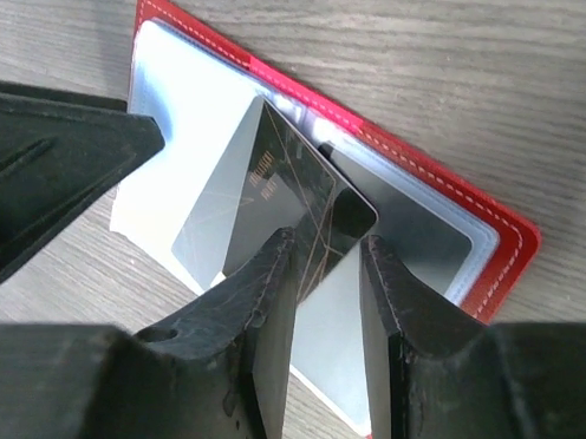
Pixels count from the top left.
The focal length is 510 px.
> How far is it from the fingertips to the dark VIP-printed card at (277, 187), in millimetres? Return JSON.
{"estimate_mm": 31}
